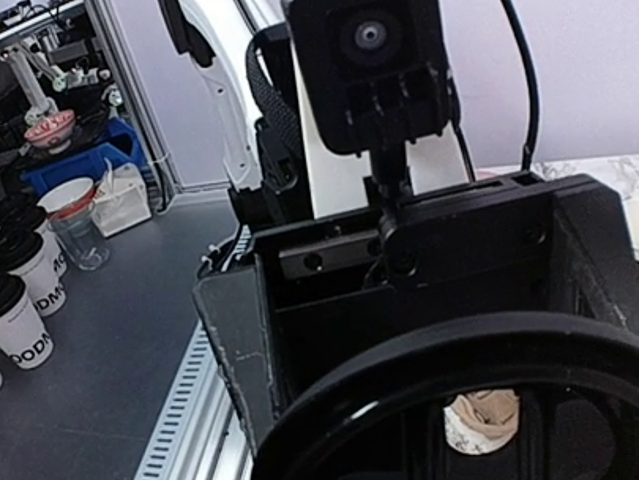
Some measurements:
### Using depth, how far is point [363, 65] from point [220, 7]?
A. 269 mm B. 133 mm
A. 269 mm

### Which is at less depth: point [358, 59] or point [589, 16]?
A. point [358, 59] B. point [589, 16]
A. point [358, 59]

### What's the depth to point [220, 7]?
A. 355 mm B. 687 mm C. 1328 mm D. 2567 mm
A. 355 mm

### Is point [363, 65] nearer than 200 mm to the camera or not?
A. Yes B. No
A. Yes

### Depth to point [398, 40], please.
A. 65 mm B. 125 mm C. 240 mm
B. 125 mm

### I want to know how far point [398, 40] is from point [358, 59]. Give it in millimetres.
11 mm.

